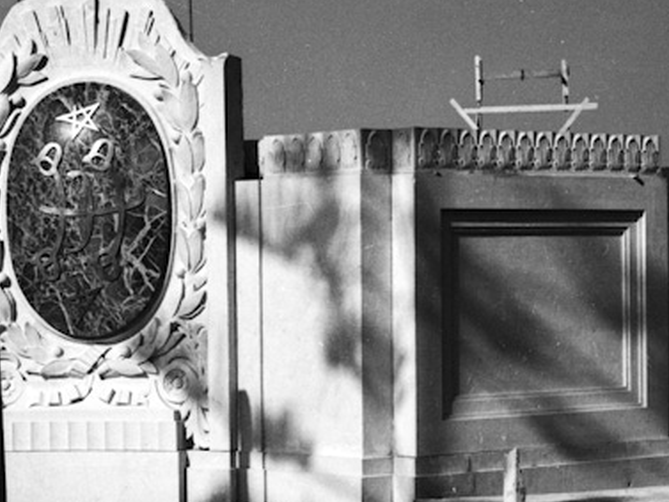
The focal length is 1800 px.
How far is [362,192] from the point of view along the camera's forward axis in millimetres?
11075

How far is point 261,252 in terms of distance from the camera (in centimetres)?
1159

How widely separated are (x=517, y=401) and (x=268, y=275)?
176 centimetres

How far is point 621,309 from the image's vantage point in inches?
479

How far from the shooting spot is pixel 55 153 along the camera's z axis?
1205cm

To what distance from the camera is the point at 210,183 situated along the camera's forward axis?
11726 mm

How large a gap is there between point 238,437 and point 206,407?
12.3 inches

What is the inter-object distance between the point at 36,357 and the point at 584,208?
3.75m

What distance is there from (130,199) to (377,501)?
8.61 ft

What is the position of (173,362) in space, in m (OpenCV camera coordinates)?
(-1.06, 0.74, 11.86)

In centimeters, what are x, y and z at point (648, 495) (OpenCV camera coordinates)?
(193, 151, 1131)

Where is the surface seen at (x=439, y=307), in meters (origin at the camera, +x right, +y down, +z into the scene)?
(0.64, 0.35, 11.19)

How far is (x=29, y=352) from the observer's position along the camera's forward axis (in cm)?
1202

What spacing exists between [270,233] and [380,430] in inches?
58.0

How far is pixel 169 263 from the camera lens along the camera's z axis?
1184 cm

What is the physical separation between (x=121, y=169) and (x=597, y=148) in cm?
312

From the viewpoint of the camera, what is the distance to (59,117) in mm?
12058

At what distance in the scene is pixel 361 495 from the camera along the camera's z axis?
10940 mm
